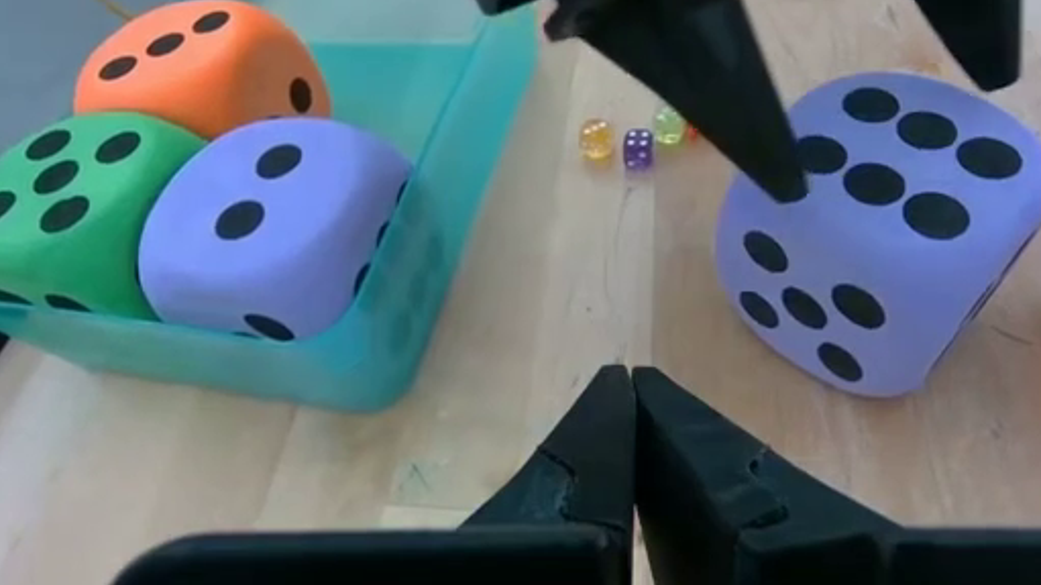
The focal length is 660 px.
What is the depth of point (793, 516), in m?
0.060
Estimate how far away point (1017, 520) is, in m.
0.205
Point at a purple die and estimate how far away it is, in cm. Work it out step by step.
Pixel: (269, 215)
Endpoints: (222, 329), (310, 118)
Span in pixels = √((310 - 222)² + (329 - 118)²) = 229 px
Physical span ≈ 8.1 cm
Distance from the camera = focal length × physical span / span in pixels = 660 × 8.1 / 229 = 23.3 cm
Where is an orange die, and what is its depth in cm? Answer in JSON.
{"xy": [206, 66], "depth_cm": 27.4}
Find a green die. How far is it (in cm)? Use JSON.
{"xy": [47, 217], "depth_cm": 22.6}
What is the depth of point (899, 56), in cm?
33.9
